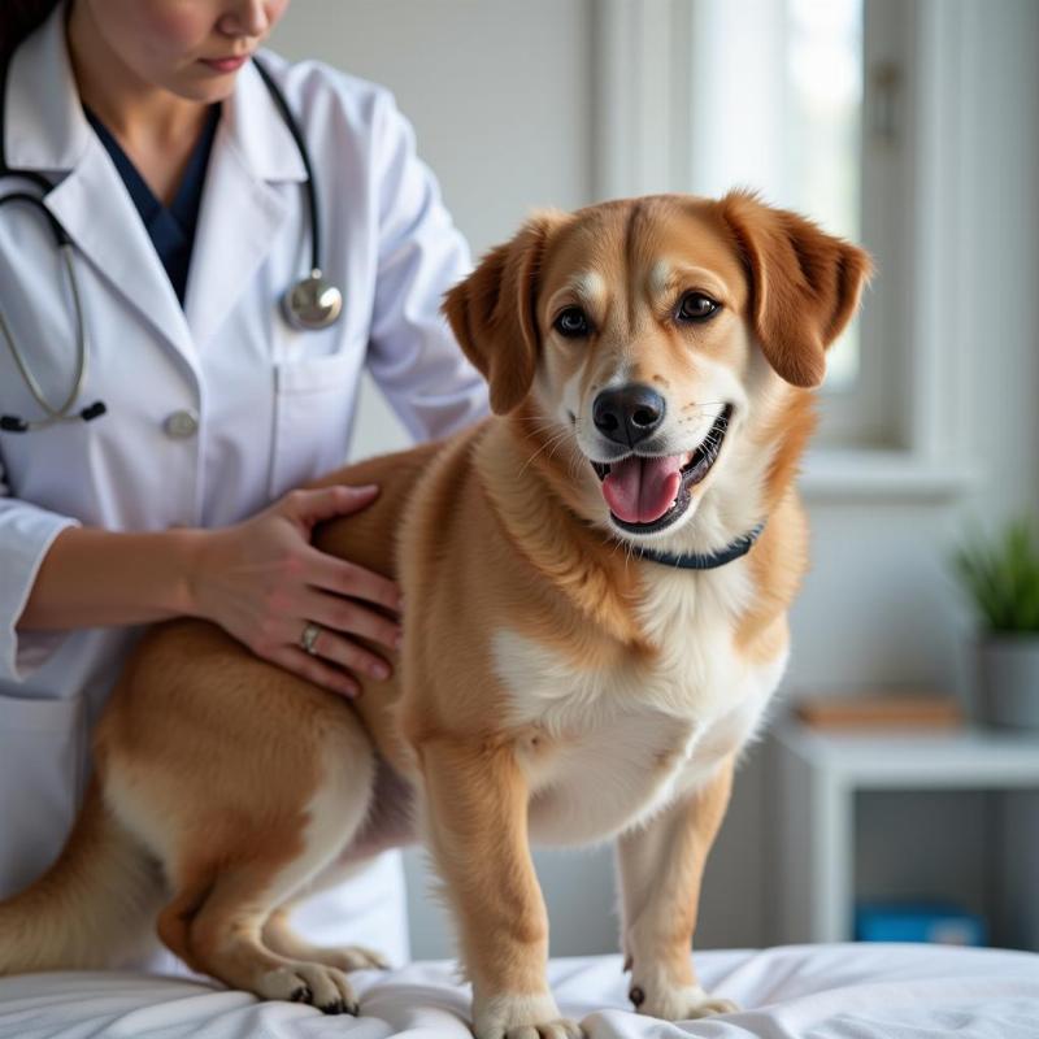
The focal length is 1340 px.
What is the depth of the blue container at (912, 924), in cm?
233.4
